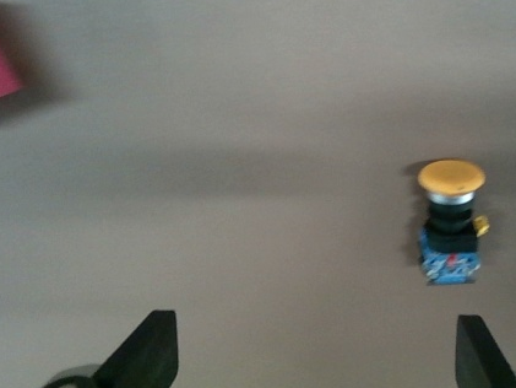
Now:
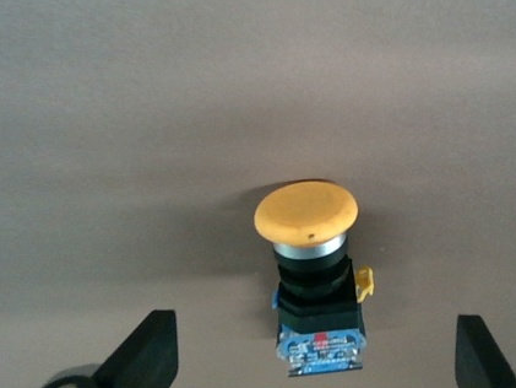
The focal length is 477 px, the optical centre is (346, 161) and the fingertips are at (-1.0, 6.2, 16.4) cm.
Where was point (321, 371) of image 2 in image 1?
[448, 282]
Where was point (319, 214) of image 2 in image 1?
[459, 178]
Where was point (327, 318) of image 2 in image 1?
[457, 245]
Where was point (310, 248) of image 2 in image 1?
[451, 198]
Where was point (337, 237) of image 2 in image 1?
[469, 193]
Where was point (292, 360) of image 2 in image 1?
[431, 273]
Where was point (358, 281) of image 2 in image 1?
[476, 225]
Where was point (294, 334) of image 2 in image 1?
[436, 254]
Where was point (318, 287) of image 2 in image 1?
[454, 224]
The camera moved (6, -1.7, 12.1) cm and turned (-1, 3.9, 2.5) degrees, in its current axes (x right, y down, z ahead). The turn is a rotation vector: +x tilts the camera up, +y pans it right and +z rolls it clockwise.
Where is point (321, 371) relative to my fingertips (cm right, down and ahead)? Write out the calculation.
In image 1: (448, 282)
Lens distortion: small
Corrected for the turn = (448, 282) rotated by (1, -3.9, -2.5) degrees = (419, 268)
Parallax in y = 268 - 371 = -103 px
Pixels from centre = 268 - 161 = 107 px
Depth = (focal length * move down - pixels from centre * move ahead) / parallax = (477 * (-1.7) - 107 * 12.1) / (-103) = (-810.9 - 1294.7) / (-103) = -2105.6 / (-103) = 20.4 cm
Right of the camera = (x - centre x) * depth / focal length = (321 - 346) * 20.4 / 477 = -1.1 cm
Down from the camera = (y - centre y) * depth / focal length = (371 - 161) * 20.4 / 477 = 9.0 cm
Offset = (right, down, depth) - fingertips = (-1.1, 9.0, 20.4) - (-1.0, 6.2, 16.4) = (-0.1, 2.8, 4.0) cm
Between the fingers? no
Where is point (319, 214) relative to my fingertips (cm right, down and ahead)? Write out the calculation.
In image 1: (459, 178)
Lens distortion: small
Corrected for the turn = (459, 178) rotated by (1, -3.9, -2.5) degrees = (426, 165)
Parallax in x = 426 - 319 = 107 px
Pixels from centre = 426 - 346 = 80 px
Depth = (focal length * move right - pixels from centre * move ahead) / parallax = (477 * 6 - 80 * 12.1) / 107 = (2862 - 968) / 107 = 1894 / 107 = 17.7 cm
Right of the camera = (x - centre x) * depth / focal length = (319 - 346) * 17.7 / 477 = -1.0 cm
Down from the camera = (y - centre y) * depth / focal length = (214 - 161) * 17.7 / 477 = 2.0 cm
Offset = (right, down, depth) - fingertips = (-1.0, 2.0, 17.7) - (-1.0, 6.2, 16.4) = (0.0, -4.2, 1.3) cm
Between the fingers? no
